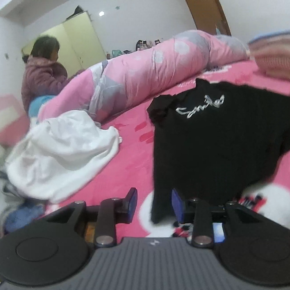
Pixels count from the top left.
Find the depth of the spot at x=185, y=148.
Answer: I'd estimate 33.5 cm.
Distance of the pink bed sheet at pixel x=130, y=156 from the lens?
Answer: Close to 39.7 cm.
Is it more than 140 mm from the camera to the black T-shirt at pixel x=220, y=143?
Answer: yes
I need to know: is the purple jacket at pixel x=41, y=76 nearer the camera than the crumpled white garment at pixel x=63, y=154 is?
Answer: no
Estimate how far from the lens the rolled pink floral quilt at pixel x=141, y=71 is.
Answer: 69.2 cm, roughly.
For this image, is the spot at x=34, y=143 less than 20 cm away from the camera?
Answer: no
